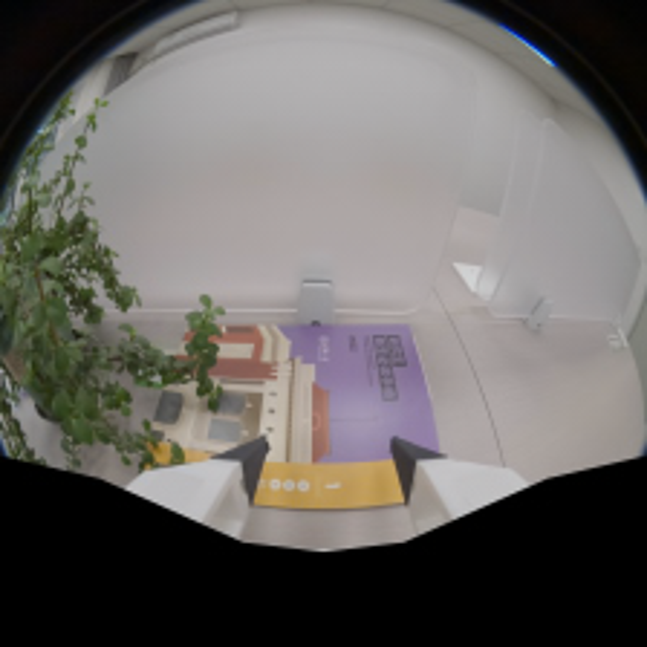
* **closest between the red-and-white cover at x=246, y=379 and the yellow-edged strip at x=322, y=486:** yellow-edged strip
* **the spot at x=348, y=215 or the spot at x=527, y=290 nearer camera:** spot at x=348, y=215
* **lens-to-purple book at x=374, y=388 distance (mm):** 221
